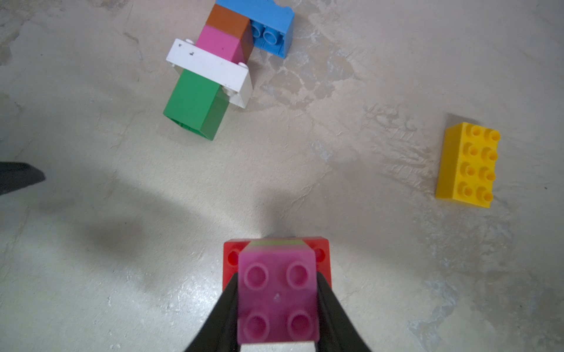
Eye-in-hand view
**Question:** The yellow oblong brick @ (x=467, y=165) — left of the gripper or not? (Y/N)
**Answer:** N

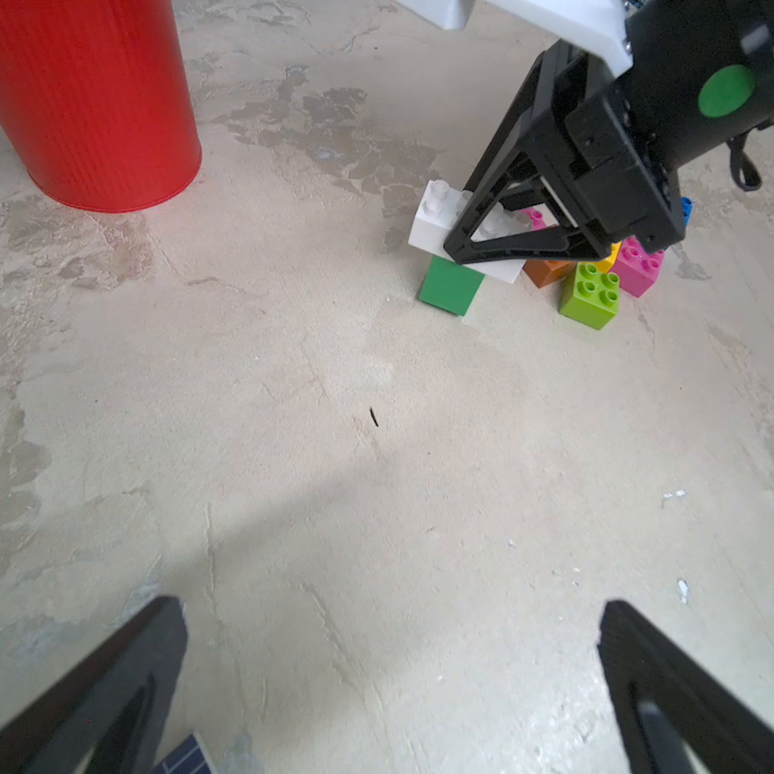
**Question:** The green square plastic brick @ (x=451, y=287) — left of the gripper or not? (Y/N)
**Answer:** N

